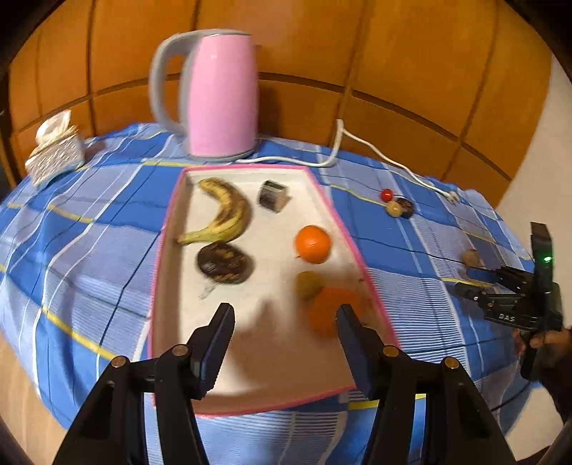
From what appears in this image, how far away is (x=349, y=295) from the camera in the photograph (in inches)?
6.83

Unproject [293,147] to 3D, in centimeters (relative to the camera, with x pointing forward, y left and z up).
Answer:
(45.2, -2.1, 22.6)

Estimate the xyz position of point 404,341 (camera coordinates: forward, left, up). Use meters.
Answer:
(0.185, -0.122, -0.093)

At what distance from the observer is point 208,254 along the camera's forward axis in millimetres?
183

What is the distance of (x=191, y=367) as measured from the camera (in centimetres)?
7.1

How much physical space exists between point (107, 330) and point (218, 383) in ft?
0.375

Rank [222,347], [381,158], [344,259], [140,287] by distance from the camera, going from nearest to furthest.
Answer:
[222,347] → [140,287] → [344,259] → [381,158]

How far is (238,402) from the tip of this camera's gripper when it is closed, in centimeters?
8.5

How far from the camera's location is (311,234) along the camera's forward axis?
0.214 m

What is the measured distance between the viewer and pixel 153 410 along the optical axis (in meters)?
0.112

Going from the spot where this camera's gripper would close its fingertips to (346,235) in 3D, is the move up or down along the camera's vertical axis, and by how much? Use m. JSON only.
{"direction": "up", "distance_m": 0.050}

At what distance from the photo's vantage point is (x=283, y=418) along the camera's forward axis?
5.13 inches

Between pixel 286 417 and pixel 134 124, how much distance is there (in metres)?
0.743

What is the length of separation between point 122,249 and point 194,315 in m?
0.130

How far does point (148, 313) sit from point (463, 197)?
83.5 centimetres

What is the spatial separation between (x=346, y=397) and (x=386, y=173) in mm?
474

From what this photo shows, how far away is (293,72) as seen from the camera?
383 millimetres

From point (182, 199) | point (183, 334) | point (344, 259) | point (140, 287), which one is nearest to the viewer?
point (183, 334)

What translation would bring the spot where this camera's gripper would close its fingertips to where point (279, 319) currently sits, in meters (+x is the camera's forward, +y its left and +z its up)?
(0.055, 0.004, -0.027)

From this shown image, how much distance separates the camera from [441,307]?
22.3cm

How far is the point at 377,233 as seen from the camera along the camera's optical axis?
0.298 m

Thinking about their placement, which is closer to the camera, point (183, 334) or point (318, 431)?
point (318, 431)

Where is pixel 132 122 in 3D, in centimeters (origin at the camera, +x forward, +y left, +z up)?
(45.8, 45.2, 38.0)

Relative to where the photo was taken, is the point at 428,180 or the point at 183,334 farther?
the point at 428,180

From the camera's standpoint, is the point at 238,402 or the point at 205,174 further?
the point at 205,174

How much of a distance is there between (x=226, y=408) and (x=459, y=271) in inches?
14.98

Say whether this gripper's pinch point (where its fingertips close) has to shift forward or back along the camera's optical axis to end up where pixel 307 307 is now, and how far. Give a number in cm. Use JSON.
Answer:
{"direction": "forward", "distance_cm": 6.7}
